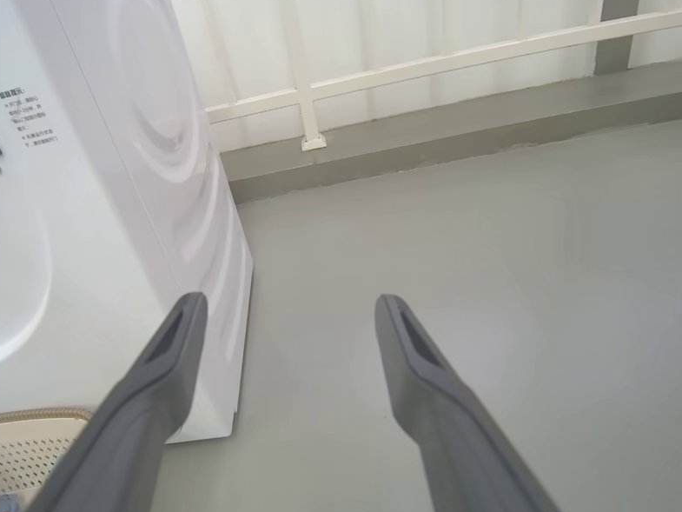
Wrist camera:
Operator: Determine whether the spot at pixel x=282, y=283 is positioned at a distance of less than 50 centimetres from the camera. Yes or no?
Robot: No.
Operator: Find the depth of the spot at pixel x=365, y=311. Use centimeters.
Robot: 79.2 centimetres.
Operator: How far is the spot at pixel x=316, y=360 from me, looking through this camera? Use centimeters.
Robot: 70.9 centimetres.
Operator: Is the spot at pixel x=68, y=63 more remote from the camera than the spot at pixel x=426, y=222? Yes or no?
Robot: No.
